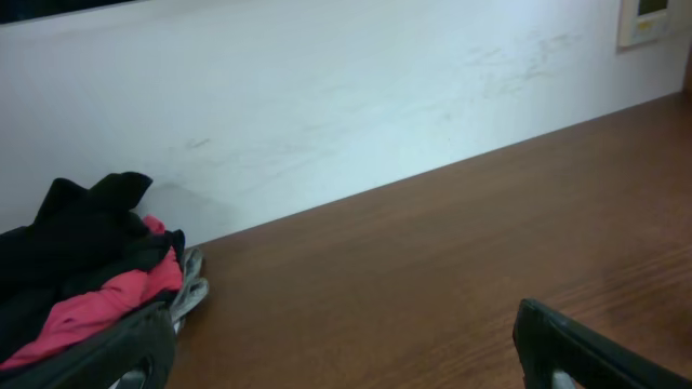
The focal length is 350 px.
### How far is it, along the gripper's heading, from the fingertips to the black fabric at column 88, row 242? A rough figure will do.
242 millimeters

### how far left or right do the fingers have to go to be in line with the black fabric at column 88, row 242
A rough figure will do.
279 millimeters to the left

